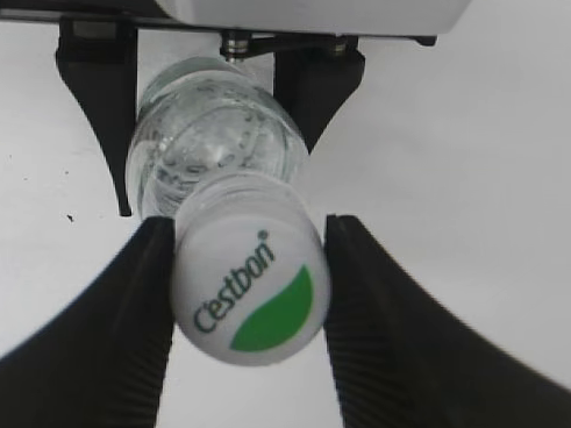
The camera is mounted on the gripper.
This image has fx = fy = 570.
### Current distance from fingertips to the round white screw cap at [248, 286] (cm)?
1.5

